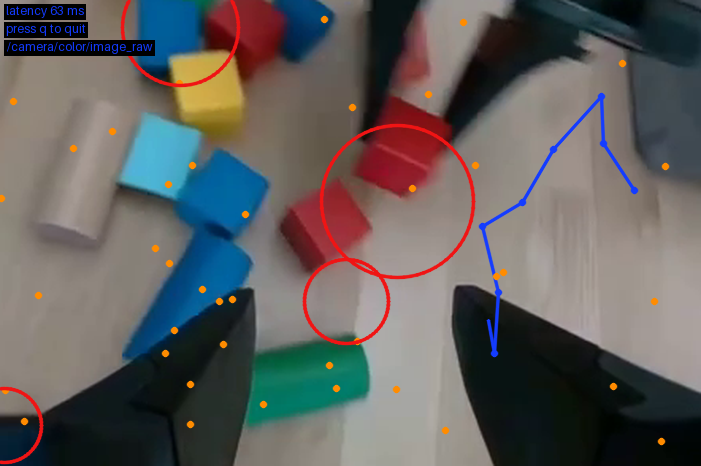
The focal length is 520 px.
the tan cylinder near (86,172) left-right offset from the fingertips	10.4 cm left
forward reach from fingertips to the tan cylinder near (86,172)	11.6 cm
